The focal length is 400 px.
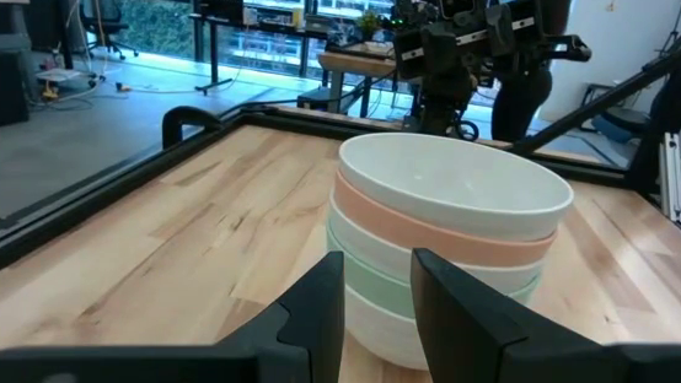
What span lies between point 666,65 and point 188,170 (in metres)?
0.733

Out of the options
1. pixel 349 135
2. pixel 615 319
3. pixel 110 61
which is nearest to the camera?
pixel 615 319

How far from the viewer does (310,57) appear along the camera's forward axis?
422.7 centimetres

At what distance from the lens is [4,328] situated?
10.89 inches

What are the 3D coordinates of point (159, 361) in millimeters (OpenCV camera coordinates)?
(-16, 15, 35)

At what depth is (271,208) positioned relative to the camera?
0.488 m

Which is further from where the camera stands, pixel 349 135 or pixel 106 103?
pixel 106 103

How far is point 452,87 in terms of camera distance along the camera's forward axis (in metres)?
0.666

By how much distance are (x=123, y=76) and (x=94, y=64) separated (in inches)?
11.57

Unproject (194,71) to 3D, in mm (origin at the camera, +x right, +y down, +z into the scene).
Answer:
(-1637, -1345, 4472)

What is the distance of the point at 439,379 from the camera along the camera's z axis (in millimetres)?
84

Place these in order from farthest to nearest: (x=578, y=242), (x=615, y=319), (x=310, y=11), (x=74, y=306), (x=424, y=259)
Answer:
(x=310, y=11) > (x=578, y=242) > (x=615, y=319) > (x=74, y=306) > (x=424, y=259)

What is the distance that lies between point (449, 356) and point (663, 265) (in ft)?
1.771

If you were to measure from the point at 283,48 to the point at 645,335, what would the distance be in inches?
168.35

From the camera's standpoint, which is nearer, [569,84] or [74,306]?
[74,306]

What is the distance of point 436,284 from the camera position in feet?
0.274

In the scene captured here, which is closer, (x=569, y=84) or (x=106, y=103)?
(x=106, y=103)

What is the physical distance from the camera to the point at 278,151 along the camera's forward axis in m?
0.668

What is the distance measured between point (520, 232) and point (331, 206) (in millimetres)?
114

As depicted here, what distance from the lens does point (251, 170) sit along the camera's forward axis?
22.99 inches

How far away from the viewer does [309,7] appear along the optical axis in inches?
153.16

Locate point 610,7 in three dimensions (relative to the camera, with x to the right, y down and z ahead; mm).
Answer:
(2399, -1634, 3535)

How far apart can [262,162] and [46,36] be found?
3.716 m
